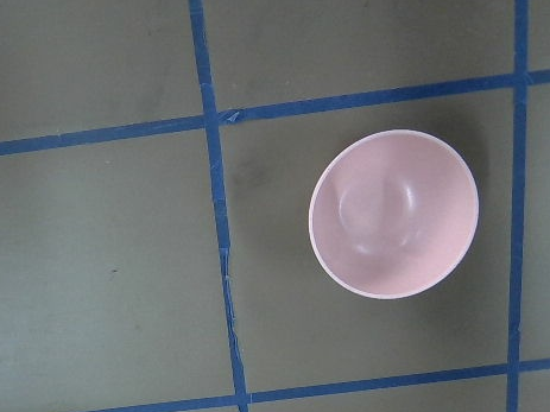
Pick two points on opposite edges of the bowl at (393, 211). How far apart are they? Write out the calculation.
True size ≈ 11.8 cm
Edge pixels: (331, 276), (455, 152)
Size in pixels = sqrt((455 - 331)^2 + (276 - 152)^2) = 175 px
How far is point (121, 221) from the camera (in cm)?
44.2
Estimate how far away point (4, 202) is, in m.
0.438
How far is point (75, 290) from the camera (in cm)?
45.8
